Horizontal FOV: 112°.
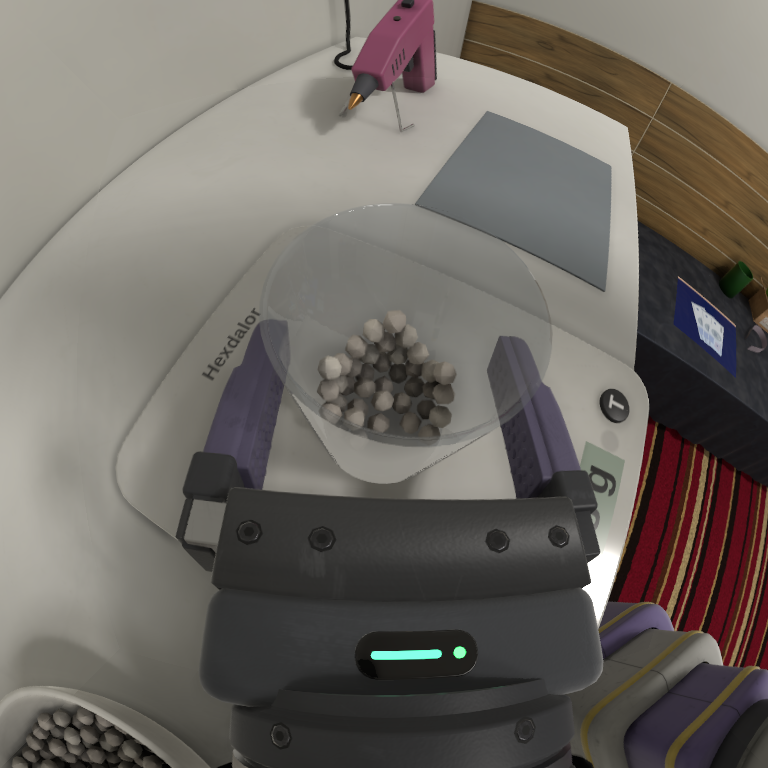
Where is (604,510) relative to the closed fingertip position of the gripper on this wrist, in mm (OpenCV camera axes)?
(94, 69, 18)

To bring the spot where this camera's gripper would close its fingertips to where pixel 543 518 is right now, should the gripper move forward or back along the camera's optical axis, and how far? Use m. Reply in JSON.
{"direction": "back", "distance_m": 0.061}

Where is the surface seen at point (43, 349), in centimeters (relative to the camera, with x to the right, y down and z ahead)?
(-20.9, -2.1, 17.5)

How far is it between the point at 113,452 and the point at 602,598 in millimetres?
233

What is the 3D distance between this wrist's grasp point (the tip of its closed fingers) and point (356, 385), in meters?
0.026

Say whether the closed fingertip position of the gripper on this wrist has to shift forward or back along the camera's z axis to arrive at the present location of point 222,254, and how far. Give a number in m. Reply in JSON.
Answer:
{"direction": "forward", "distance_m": 0.083}

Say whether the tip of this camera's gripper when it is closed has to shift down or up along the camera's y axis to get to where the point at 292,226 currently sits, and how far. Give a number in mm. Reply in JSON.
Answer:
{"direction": "up", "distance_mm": 85}

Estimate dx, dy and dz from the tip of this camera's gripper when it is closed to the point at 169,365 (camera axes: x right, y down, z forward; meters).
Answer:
(-0.112, 0.003, 0.049)

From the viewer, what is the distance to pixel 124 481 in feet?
0.445

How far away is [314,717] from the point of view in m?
0.038

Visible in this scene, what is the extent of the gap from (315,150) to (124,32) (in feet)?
0.649

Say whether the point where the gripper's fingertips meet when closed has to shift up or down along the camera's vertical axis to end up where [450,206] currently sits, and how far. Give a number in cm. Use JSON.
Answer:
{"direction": "up", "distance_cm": 10.7}

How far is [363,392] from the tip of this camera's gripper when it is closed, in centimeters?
2.6

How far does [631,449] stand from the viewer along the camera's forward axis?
0.161 meters

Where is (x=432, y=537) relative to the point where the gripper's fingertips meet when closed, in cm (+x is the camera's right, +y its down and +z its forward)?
(0.6, 4.0, -6.4)

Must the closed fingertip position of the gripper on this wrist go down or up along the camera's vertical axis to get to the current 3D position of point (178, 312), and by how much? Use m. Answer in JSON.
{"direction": "up", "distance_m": 0.027}

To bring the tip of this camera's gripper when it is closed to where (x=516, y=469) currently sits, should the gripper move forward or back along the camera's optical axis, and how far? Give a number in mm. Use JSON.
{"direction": "back", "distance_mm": 25}

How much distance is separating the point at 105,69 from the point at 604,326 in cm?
40.6

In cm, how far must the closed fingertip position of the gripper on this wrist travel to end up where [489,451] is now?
6.3

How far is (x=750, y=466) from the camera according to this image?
3.118 feet
